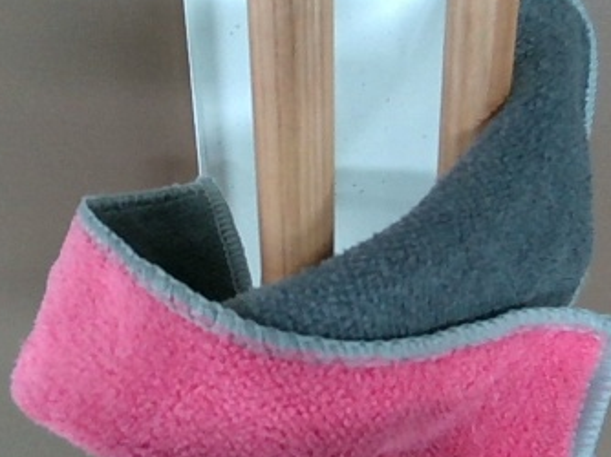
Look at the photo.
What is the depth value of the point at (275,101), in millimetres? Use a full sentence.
Looking through the camera, the point at (275,101) is about 123mm away.
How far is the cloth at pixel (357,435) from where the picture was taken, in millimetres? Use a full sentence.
The cloth at pixel (357,435) lies at roughly 129mm from the camera.
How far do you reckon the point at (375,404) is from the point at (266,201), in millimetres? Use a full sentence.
The real-world distance between the point at (375,404) and the point at (266,201) is approximately 42mm.
